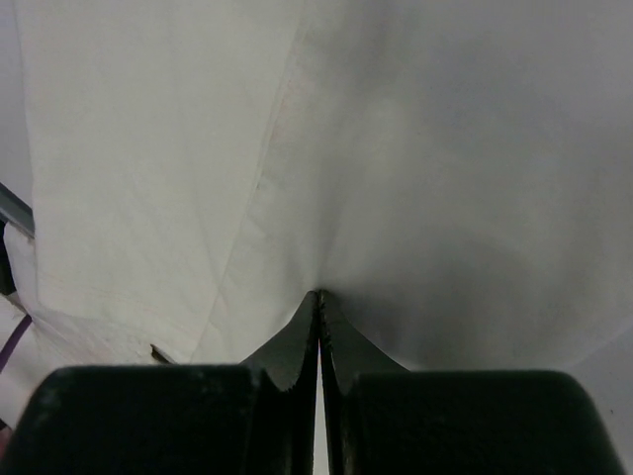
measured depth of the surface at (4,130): 200 mm
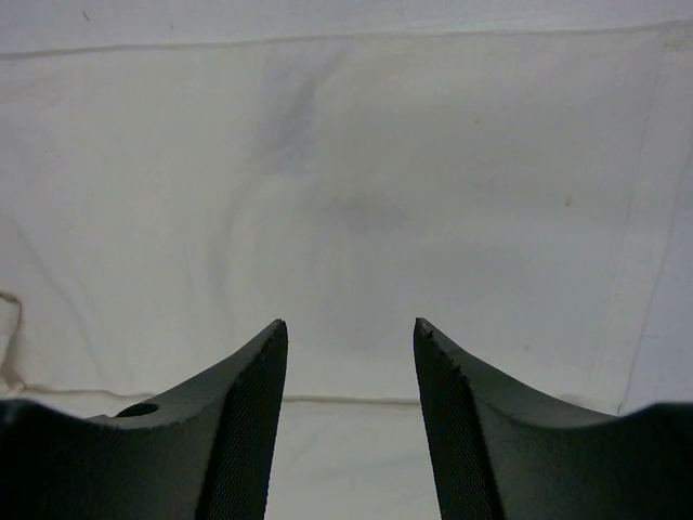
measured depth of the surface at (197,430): 63 mm
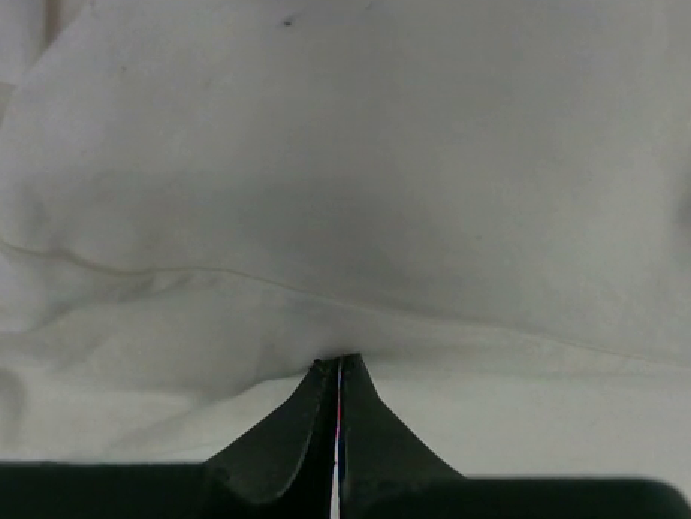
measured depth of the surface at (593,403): 150 mm
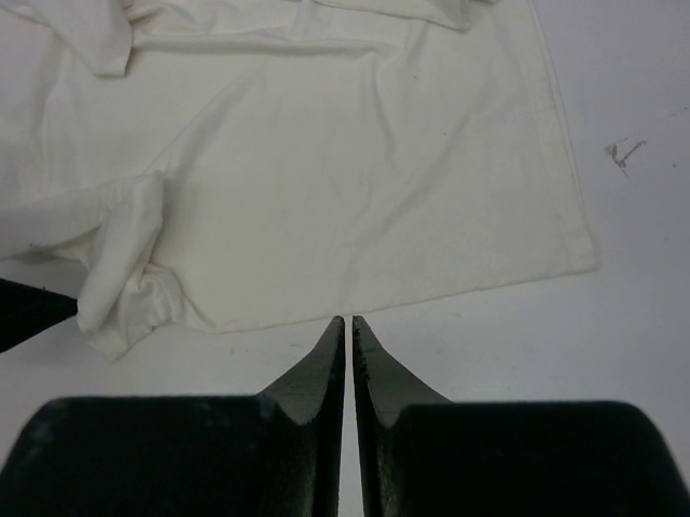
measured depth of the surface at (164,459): 31 mm
